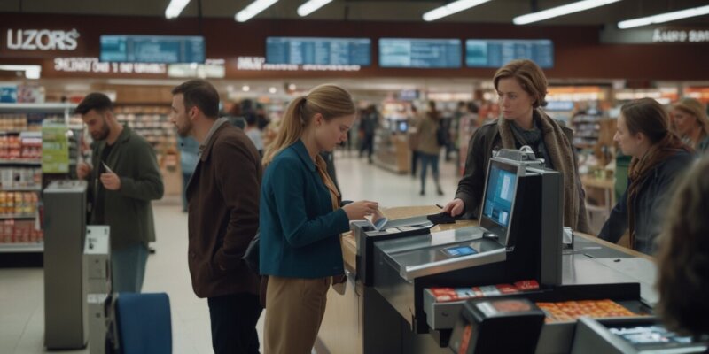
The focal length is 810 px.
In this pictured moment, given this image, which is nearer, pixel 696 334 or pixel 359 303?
pixel 696 334

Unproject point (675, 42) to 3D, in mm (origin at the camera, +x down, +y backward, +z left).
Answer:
(-2166, -13039, -5149)

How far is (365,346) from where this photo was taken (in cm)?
367

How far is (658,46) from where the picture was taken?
46.6 feet

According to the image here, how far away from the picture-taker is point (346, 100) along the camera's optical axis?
9.24 ft

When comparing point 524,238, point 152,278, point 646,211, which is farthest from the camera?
point 152,278

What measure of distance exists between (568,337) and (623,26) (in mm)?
11455

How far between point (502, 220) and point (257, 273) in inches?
43.0

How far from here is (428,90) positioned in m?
30.0

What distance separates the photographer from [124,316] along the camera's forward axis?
2.69 metres

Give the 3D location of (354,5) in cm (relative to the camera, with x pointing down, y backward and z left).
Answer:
(-318, -1509, -1)

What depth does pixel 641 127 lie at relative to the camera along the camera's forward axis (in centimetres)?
356

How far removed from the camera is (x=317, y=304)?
9.44 feet

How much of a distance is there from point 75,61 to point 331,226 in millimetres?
10652

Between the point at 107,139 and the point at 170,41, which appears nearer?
the point at 107,139

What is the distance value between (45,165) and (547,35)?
31.5 ft

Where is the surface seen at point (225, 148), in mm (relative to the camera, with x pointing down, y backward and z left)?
(-114, -3225, 511)

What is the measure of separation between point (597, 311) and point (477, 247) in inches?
16.9

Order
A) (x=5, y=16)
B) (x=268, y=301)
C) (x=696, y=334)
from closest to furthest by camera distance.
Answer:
(x=696, y=334) → (x=268, y=301) → (x=5, y=16)

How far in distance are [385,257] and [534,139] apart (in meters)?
1.20

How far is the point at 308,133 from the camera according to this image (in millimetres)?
2871

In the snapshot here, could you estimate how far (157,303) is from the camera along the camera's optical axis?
272 centimetres

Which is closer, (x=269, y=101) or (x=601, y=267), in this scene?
(x=601, y=267)
